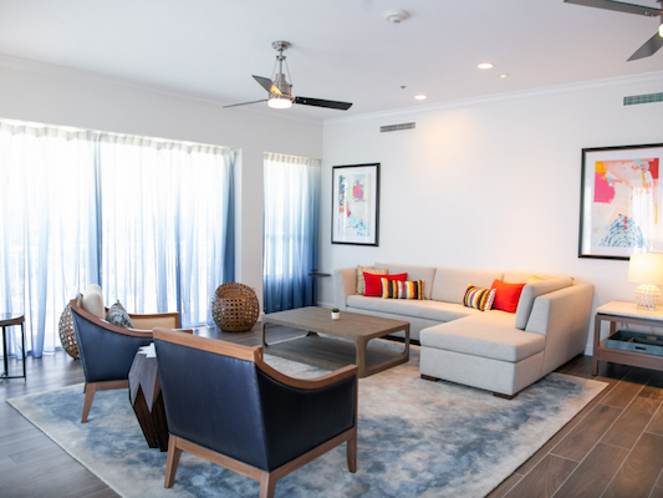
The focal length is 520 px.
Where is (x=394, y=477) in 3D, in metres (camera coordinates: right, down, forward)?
(0.34, 1.21, 2.77)

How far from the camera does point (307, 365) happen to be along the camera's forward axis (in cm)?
481

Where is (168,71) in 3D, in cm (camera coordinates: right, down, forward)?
(-159, -172, 503)

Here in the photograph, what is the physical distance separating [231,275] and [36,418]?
3.36 m

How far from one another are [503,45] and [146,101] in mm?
3683

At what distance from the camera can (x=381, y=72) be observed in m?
5.02

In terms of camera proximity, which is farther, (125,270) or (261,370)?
(125,270)

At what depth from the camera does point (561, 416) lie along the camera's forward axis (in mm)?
3659

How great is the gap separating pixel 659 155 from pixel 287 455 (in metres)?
4.56

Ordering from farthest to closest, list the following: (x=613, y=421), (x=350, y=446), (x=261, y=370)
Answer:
(x=613, y=421), (x=350, y=446), (x=261, y=370)

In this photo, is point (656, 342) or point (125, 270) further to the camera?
point (125, 270)

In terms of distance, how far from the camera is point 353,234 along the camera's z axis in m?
7.37

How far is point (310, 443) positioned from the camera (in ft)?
8.07

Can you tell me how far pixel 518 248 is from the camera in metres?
5.85

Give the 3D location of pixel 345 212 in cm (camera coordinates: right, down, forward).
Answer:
(19, -53, 745)

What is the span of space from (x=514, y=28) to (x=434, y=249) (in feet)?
10.5

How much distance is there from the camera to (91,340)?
3.35 m

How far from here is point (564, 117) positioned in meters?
5.48

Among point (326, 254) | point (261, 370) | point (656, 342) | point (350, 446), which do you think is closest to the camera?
point (261, 370)

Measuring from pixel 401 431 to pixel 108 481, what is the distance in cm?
175

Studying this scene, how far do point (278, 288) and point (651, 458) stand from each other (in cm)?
502

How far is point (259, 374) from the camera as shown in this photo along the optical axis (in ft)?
7.04

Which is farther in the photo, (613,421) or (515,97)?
(515,97)
